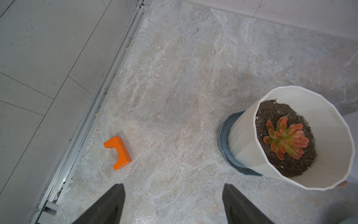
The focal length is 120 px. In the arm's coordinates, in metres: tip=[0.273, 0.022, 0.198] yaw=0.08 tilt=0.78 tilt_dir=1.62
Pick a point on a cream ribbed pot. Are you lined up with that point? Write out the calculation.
Cream ribbed pot: at (246, 140)
Spot straight below the gripper: (171, 170)
Error right in the image ≈ 0.114 m
Error up in the image ≈ 0.046 m
Image right, in the arm's axes = (cos(yaw), sin(yaw)) = (cos(0.08), sin(0.08)) = (0.997, 0.080)
Image up, in the arm's axes = (-sin(yaw), cos(yaw)) = (-0.080, 0.997)
Move = error right * image right + error up * image up = 0.114 * (0.997, 0.080) + 0.046 * (-0.080, 0.997) = (0.110, 0.055) m
New position = tip + move = (0.273, 0.022) + (0.110, 0.055) = (0.383, 0.077) m
Length of the move = sqrt(0.110^2 + 0.055^2) = 0.123 m
Lined up (within 0.02 m)? 0.123 >= 0.02, so no
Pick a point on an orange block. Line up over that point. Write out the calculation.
Orange block: at (122, 152)
Spot straight below the gripper: (171, 170)
Error right in the image ≈ -0.103 m
Error up in the image ≈ 0.035 m
Image right, in the arm's axes = (cos(yaw), sin(yaw)) = (cos(0.08), sin(0.08)) = (0.997, 0.080)
Image up, in the arm's axes = (-sin(yaw), cos(yaw)) = (-0.080, 0.997)
Move = error right * image right + error up * image up = -0.103 * (0.997, 0.080) + 0.035 * (-0.080, 0.997) = (-0.105, 0.027) m
New position = tip + move = (0.273, 0.022) + (-0.105, 0.027) = (0.168, 0.049) m
Length of the move = sqrt((-0.105)^2 + 0.027^2) = 0.108 m
Lined up to begin with (within 0.02 m)? 0.108 >= 0.02, so no
